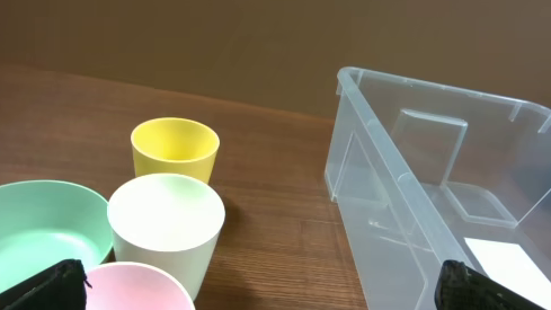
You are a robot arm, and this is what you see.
i need the depth for the pink cup @ x=133, y=304
Tell me briefly.
=> The pink cup @ x=133, y=304 has a depth from the camera of 20.6 centimeters.
For the log: distance between the spot at x=296, y=135 and the pink cup @ x=133, y=304? Tell me briefly.
=> The spot at x=296, y=135 and the pink cup @ x=133, y=304 are 38.8 centimeters apart.
Determine whether the spot at x=296, y=135 is positioned farther from the camera than the spot at x=142, y=174.
=> Yes
